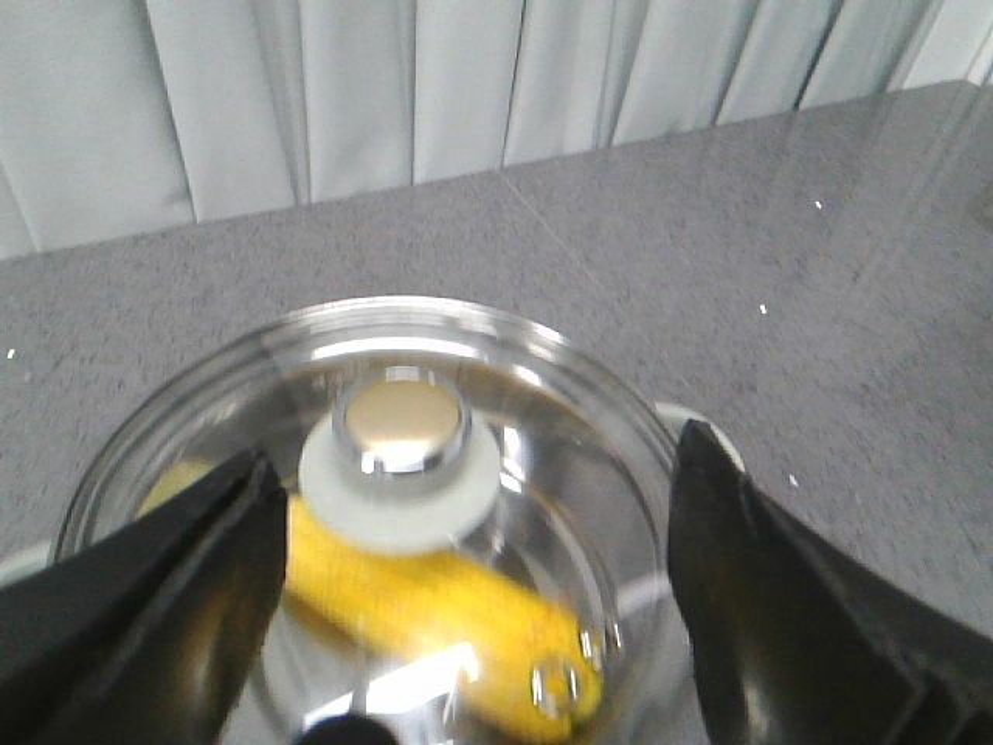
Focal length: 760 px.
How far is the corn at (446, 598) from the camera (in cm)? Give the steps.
Actual size ≈ 4.4 cm
Edge pixels: (415, 658), (467, 558)
Size in pixels = √((467 − 415)² + (658 − 558)²) = 113 px
Depth = focal length × actual size / size in pixels = 760 × 4.4 / 113 = 29.6 cm
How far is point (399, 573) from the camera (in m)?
0.311
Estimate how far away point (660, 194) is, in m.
0.721
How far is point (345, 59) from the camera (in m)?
0.589
